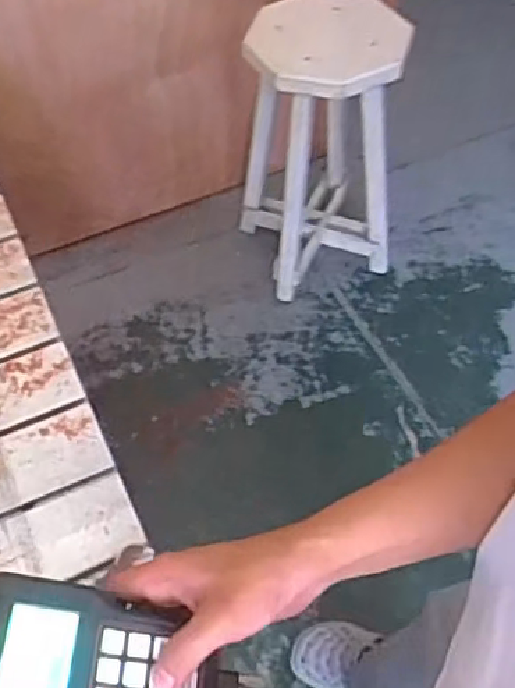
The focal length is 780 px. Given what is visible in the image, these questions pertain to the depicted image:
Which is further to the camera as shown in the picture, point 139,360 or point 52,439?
point 139,360

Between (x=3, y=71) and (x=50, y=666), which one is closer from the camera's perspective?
(x=50, y=666)

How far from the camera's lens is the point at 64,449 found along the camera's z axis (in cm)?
87.0

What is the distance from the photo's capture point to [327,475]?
1663 millimetres

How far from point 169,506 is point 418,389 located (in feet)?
2.063

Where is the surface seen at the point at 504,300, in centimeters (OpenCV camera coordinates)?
(60.4, -10.9, 195.4)

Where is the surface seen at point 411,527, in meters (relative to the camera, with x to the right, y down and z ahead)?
(0.095, 0.113, 0.493)

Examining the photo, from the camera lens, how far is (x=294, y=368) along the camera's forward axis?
183.2 cm

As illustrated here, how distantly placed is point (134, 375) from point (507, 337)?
0.886 metres

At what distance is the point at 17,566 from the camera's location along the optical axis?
79.3 centimetres

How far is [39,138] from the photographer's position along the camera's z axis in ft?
6.116

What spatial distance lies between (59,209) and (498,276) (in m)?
1.141

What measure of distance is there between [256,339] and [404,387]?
1.186 feet

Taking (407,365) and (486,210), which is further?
(486,210)

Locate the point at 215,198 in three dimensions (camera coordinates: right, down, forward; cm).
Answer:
(-11.8, -40.1, 213.0)

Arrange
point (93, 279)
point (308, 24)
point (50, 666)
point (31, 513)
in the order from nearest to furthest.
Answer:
point (50, 666)
point (31, 513)
point (308, 24)
point (93, 279)

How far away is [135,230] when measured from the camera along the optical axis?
2095 millimetres

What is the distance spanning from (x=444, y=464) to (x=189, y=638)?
0.627ft

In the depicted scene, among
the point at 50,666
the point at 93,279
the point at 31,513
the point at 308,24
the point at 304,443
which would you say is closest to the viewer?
the point at 50,666

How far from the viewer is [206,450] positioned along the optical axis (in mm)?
1694

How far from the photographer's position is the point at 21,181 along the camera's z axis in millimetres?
1911

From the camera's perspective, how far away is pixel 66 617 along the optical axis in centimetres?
46.8

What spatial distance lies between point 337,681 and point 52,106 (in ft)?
4.576
